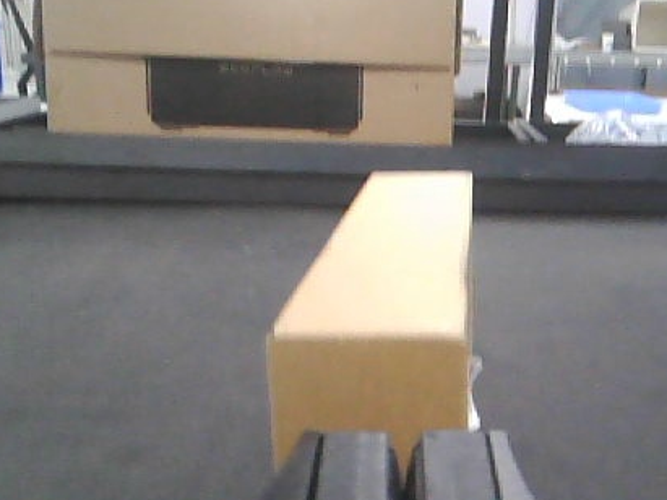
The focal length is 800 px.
The estimate for the length of the dark printed panel is 25 cm.
In the real scene, the package and the dark printed panel are separated by 75 cm, point to point.
In this image, the depth of the package is roughly 23 cm.
The dark printed panel measures 7 cm across.
